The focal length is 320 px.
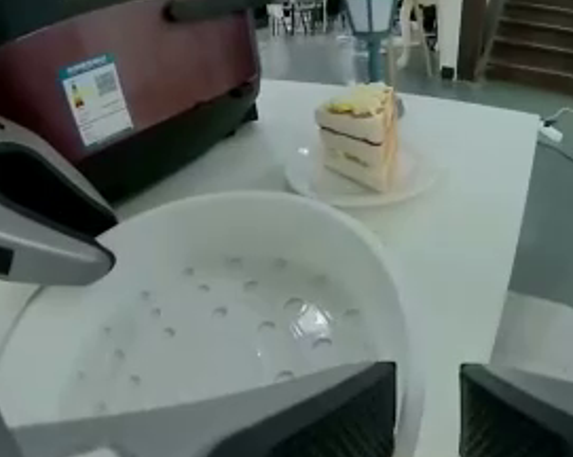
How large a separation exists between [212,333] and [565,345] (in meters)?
0.717

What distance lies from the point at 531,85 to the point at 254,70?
2.290m

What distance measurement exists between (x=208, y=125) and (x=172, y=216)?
151 mm

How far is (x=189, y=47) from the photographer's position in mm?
288

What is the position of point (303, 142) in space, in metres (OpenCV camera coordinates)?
(0.016, -0.099, 0.374)

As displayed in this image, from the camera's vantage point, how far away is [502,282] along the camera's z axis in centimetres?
17.0

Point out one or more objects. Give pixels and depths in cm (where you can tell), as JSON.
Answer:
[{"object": "maroon rice cooker", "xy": [125, 85]}, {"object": "white perforated steamer tray", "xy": [201, 309], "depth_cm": 21.2}]

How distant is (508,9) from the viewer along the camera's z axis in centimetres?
186.1

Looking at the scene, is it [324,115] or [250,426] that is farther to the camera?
[324,115]

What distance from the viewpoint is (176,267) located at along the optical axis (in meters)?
0.236

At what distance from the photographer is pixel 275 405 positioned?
8.0cm

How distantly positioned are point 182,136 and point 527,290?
81.7 centimetres

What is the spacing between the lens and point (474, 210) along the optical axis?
0.226 m

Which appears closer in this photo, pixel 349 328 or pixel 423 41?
pixel 349 328

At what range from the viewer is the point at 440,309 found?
17.2 cm

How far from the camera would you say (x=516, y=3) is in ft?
6.007

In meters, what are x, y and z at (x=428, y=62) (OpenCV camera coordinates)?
(0.973, -1.262, 2.047)

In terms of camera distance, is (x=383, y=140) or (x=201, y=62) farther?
(x=201, y=62)
